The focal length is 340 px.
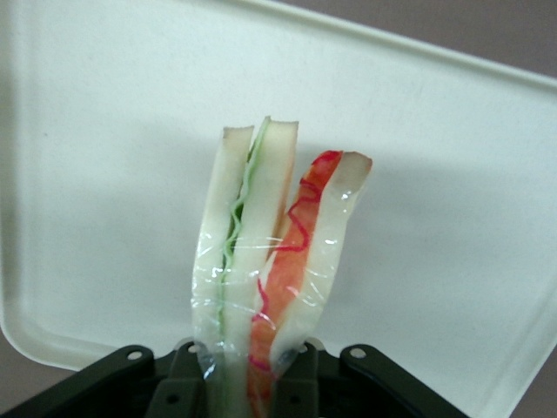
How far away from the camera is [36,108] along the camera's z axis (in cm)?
19.6

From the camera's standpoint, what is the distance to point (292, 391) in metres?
0.089

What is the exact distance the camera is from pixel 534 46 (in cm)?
17.8

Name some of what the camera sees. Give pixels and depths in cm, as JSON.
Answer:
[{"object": "wrapped sandwich", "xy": [270, 279], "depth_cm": 10.7}]

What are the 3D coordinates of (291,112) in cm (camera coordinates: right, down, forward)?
(0.6, -5.8, 19.3)

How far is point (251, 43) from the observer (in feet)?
0.597

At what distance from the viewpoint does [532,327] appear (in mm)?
237

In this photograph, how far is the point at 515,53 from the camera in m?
0.180

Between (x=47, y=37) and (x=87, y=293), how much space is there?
163 millimetres

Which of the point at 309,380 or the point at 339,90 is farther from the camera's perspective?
the point at 339,90

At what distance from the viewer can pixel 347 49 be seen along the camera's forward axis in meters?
0.181

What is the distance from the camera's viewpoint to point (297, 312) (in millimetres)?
106

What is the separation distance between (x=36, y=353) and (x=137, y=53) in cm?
22.8

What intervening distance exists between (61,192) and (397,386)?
21.8 cm

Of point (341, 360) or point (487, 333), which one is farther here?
point (487, 333)

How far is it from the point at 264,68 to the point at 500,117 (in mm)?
137

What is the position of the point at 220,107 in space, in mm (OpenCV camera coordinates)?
(-35, -61, 194)

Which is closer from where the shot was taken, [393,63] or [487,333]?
[393,63]
